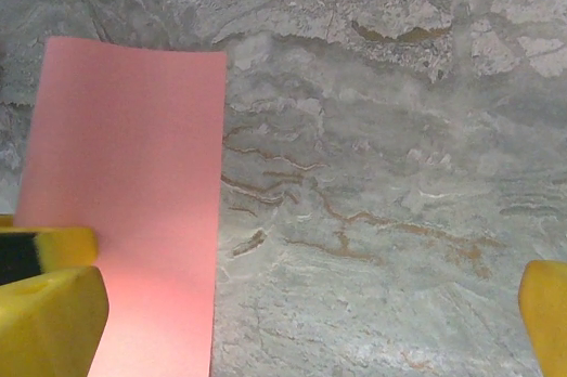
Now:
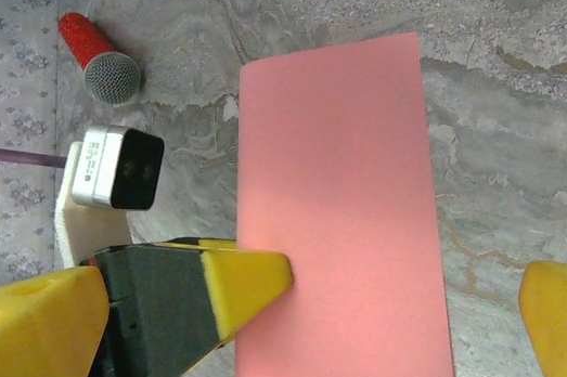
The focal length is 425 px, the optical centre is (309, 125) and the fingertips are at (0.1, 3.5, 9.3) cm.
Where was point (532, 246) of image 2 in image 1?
[393, 202]
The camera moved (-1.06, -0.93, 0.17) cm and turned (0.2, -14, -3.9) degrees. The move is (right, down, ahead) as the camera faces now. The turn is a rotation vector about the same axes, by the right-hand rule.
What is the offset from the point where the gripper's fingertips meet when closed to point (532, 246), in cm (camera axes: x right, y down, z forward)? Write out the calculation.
Same point in image 1: (393, 202)
Lens distortion: small, but the shift is too small to rely on once the turn is undone
Estimated depth ≈ 14.9 cm
Right of the camera = (x − centre x) × depth / focal length = (532 − 309) × 14.9 / 425 = 7.8 cm
Down from the camera = (y − centre y) × depth / focal length = (246 − 125) × 14.9 / 425 = 4.2 cm
From the fingertips = (right, down, depth) − fingertips = (7.8, 4.2, 14.9) − (0.1, 3.5, 9.3) = (7.7, 0.7, 5.6) cm
Between the fingers? no
